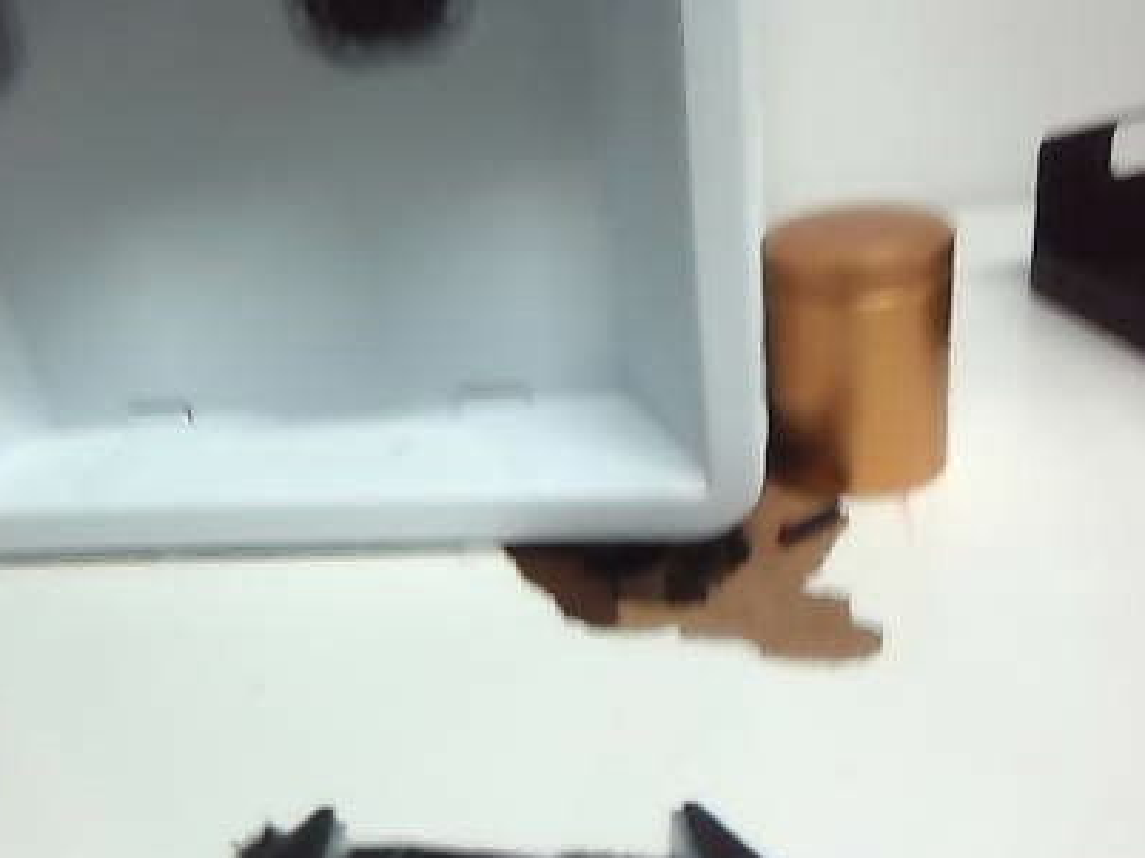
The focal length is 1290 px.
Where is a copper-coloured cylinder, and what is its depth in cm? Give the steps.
Position in the image: (858, 275)
Edges: (858, 209), (858, 491)
Span in pixels = 491 - 209 = 282 px
True span: about 7.1 cm
Distance from the camera = focal length * true span / span in pixels = 1290 * 7.1 / 282 = 32.5 cm
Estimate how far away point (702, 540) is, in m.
0.325
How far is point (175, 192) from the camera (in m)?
0.342
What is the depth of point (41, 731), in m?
0.298
